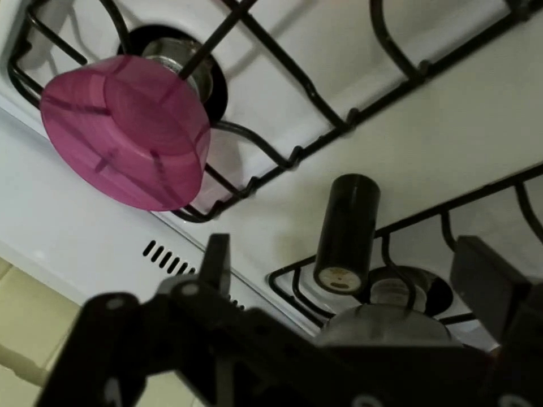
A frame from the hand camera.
Can you tell how far the spot at (488, 364) is from the camera? Answer in a sentence.
It's roughly 3.5 inches from the lens.

Can you tell how far the spot at (206, 81) is from the camera? Answer in a sentence.
It's roughly 13.9 inches from the lens.

Can you tell how far the spot at (487, 295) is from the camera? Answer in a sentence.
It's roughly 5.4 inches from the lens.

Can you tell how far the spot at (421, 99) is from the camera? Answer in a sentence.
It's roughly 10.9 inches from the lens.

Can you tell how far the spot at (236, 209) is from the camera? Answer in a sentence.
It's roughly 16.2 inches from the lens.

Can you tell how far the spot at (347, 180) is from the camera? Answer in a sentence.
It's roughly 13.2 inches from the lens.

Estimate how far from the lens the spot at (465, 186) is. Answer in a sentence.
I'd say 12.4 inches.

